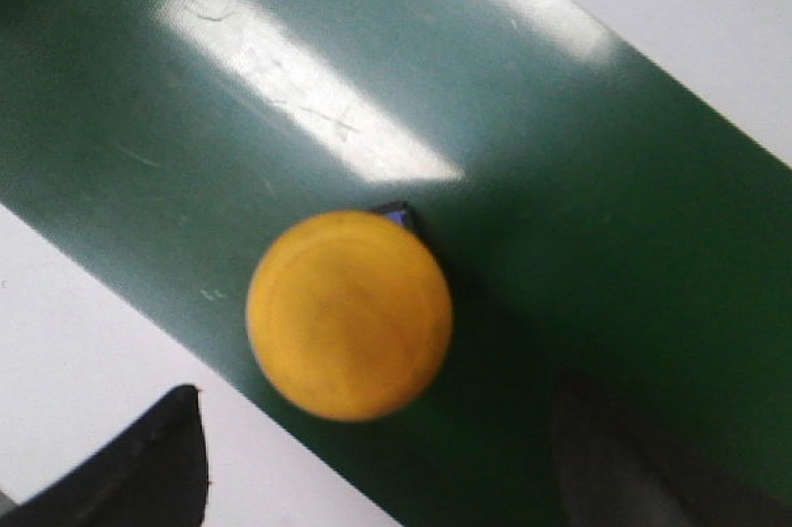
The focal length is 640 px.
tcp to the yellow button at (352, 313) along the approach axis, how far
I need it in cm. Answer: ~0.9 centimetres
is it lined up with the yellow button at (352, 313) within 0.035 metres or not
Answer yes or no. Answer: yes
